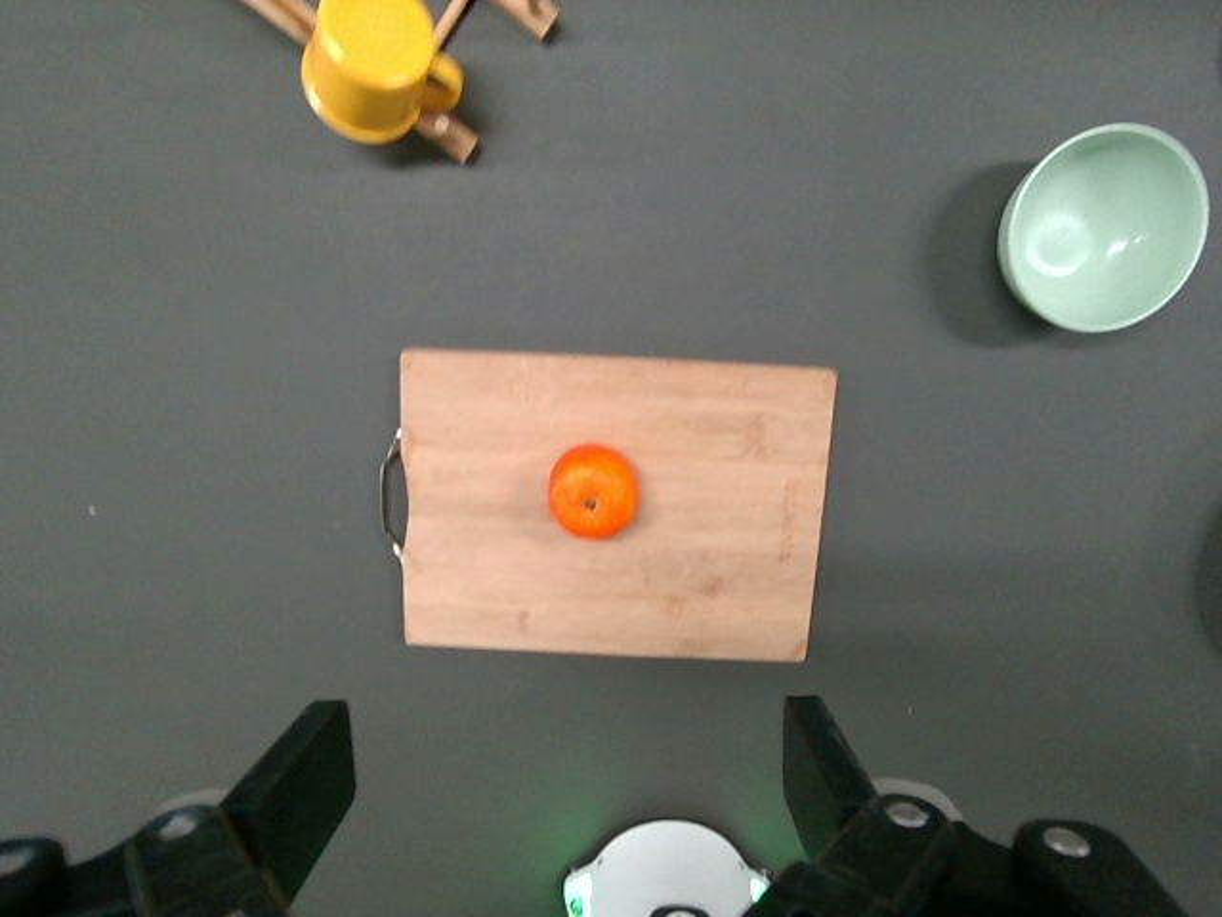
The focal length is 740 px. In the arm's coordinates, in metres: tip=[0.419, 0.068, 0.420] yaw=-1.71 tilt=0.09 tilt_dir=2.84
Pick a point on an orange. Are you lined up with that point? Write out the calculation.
Orange: at (592, 486)
Where the gripper would land: (610, 458)
Offset right in the image ≈ -0.012 m
Offset up in the image ≈ -0.017 m
Image right, in the arm's axes = (cos(yaw), sin(yaw)) = (cos(-1.71), sin(-1.71)) = (-0.139, -0.990)
Image up, in the arm's axes = (-sin(yaw), cos(yaw)) = (0.990, -0.139)
Move = offset right · image right + offset up · image up = -0.012 · (-0.139, -0.990) + (-0.017) · (0.990, -0.139) = (-0.015, 0.014) m
New position = tip + move = (0.419, 0.068) + (-0.015, 0.014) = (0.404, 0.082) m
Length of the move = √((-0.015)² + 0.014²) = 0.021 m
Lined up (within 0.02 m)? 0.021 ≥ 0.02, so no
